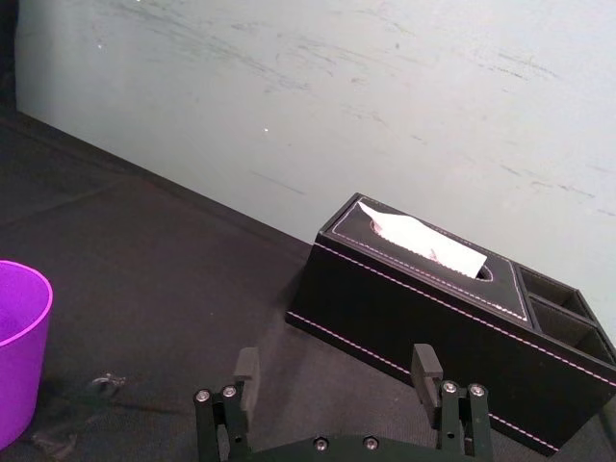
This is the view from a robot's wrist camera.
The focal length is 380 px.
**Estimate depth: the point at column 209, row 73. (Unit: inches) Number only.**
28.6

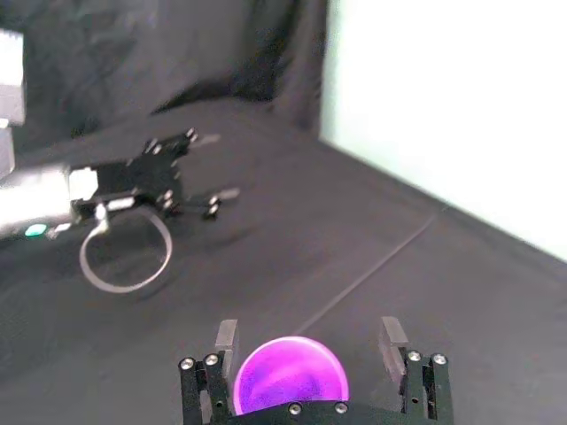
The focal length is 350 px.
**Estimate depth: the point at column 140, row 48. (Unit: inches) Number only.**
26.4

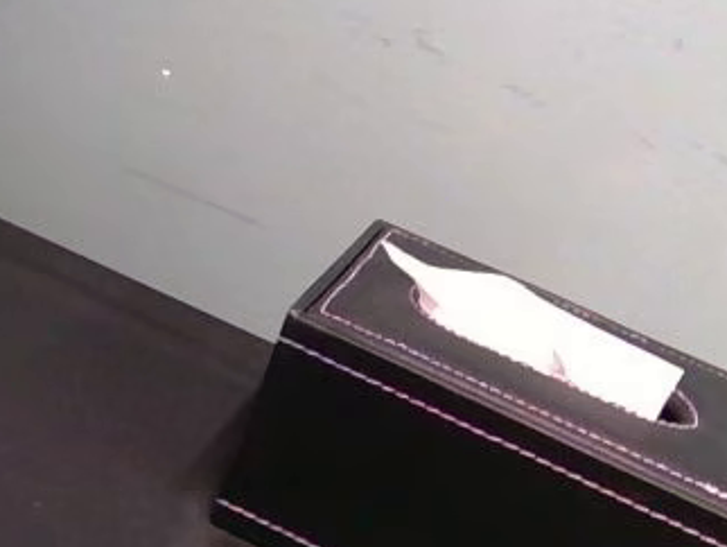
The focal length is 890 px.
**Estimate depth: the point at column 703, row 331. (Unit: inches) Number only.**
27.6

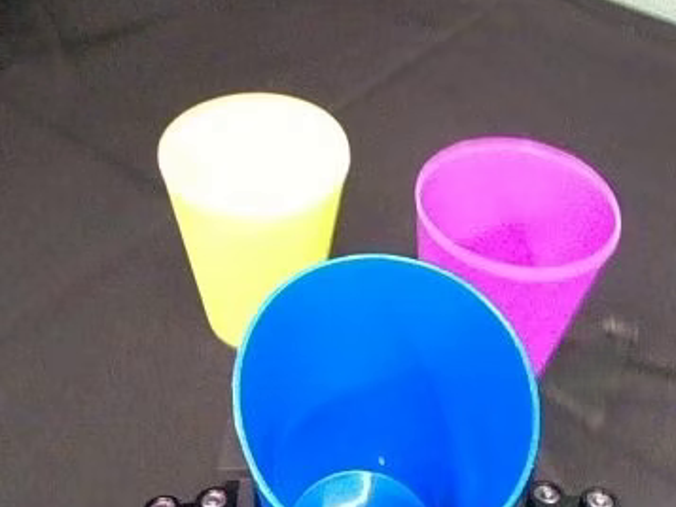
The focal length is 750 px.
**Estimate depth: the point at column 542, row 407. (Unit: inches) Number only.**
11.0

